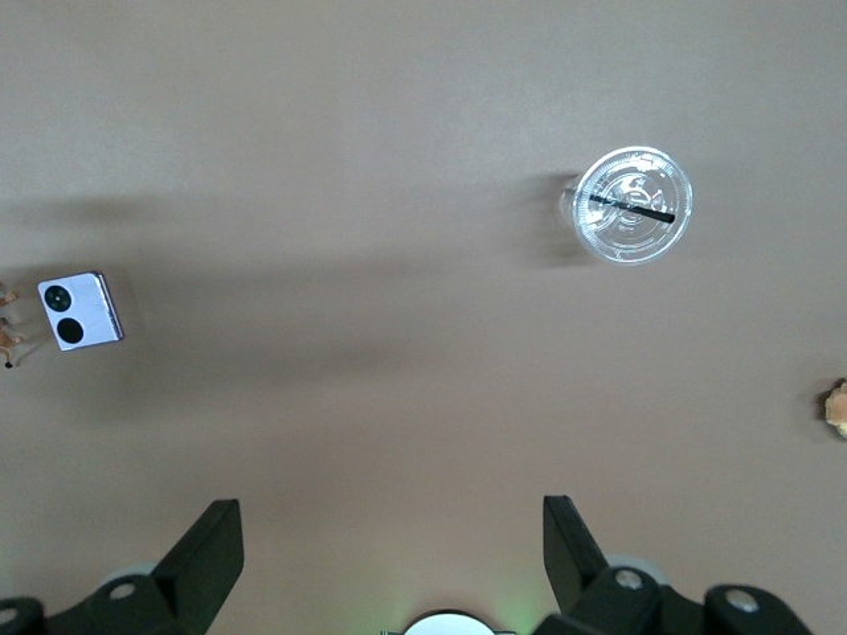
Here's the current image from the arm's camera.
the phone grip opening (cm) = 8.1
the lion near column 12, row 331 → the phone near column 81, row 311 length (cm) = 11.2
